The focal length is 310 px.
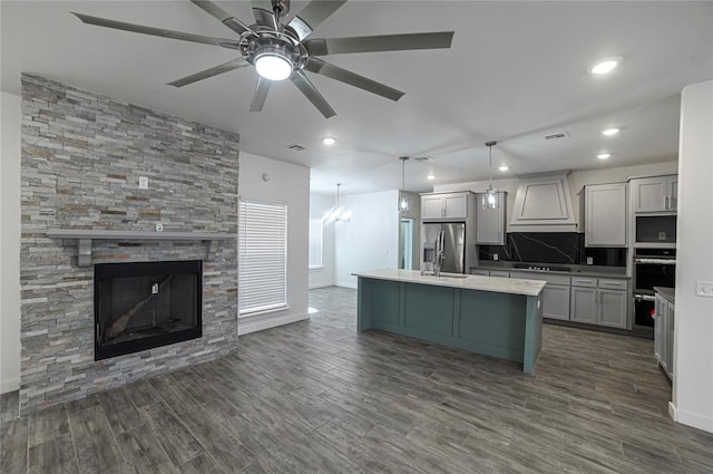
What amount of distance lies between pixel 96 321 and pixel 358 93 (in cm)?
326

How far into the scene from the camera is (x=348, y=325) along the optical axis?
17.1ft

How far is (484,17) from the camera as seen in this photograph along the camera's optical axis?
5.93 feet

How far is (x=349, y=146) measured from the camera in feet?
14.4

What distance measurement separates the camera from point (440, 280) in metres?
4.14

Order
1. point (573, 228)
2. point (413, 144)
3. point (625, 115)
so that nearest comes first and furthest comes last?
point (625, 115) < point (413, 144) < point (573, 228)

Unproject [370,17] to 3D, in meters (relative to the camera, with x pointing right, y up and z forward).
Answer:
(0.08, 1.32, 1.84)

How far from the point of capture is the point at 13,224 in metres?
2.90

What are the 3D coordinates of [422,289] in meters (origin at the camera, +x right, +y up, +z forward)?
(0.97, -0.76, 4.45)

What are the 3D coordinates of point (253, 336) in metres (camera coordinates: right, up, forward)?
(-1.55, -1.49, 4.58)

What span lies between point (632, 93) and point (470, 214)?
374 cm

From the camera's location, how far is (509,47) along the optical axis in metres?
2.08

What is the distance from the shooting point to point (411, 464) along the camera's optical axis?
202cm

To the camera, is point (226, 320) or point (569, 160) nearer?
point (226, 320)

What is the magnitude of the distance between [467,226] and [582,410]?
4.00 m

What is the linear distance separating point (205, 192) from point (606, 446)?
14.6ft

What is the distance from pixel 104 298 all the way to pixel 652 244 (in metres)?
7.29

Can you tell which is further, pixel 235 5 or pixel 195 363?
pixel 195 363

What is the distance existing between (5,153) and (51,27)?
1719mm

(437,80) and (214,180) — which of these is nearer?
(437,80)

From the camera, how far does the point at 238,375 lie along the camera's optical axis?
130 inches

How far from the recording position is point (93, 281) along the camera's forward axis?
9.51 feet

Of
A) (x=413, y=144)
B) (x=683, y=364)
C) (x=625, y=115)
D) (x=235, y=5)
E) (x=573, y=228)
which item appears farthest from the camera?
(x=573, y=228)
